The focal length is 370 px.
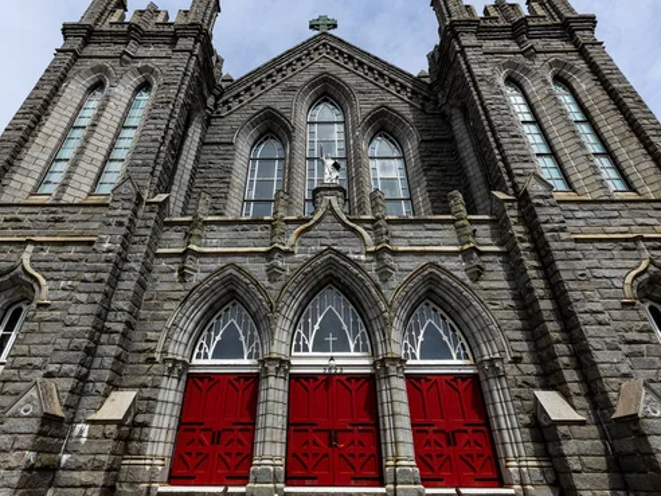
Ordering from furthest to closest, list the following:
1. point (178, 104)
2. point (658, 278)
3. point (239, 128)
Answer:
1. point (239, 128)
2. point (178, 104)
3. point (658, 278)

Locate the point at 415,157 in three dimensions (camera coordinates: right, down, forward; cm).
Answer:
(269, -287, 1182)

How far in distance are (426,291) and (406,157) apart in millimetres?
5732

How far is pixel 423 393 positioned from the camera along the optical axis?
7.22m

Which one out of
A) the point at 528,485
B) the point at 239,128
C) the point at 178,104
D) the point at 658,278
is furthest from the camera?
the point at 239,128

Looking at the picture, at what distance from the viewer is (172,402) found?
6.74 meters

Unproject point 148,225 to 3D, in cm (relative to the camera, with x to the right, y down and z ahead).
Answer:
(-401, -50, 797)

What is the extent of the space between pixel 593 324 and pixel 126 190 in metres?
9.68

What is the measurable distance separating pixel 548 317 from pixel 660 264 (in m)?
2.68

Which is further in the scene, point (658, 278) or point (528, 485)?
point (658, 278)

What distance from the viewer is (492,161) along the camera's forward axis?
31.2ft

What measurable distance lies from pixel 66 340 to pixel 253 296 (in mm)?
3349

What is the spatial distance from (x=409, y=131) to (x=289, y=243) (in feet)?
22.1

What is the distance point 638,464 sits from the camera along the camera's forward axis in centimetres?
561

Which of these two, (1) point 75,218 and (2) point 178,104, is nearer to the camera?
(1) point 75,218

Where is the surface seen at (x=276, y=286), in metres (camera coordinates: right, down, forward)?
(-1.15, 0.81, 7.69)

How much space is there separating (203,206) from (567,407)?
26.4 feet

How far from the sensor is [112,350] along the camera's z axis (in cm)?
659

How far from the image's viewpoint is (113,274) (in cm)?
716

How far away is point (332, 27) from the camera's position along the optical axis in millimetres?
15786

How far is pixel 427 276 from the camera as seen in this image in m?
7.89

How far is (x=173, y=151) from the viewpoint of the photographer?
32.5ft

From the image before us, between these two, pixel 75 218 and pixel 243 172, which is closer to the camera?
pixel 75 218
